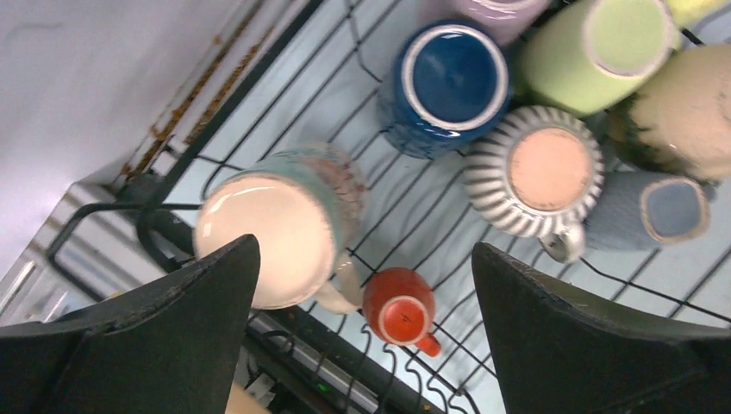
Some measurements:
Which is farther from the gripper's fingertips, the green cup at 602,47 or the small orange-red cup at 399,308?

The green cup

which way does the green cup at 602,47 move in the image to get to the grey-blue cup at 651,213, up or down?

Down

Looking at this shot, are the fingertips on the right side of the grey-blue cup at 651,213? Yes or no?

No

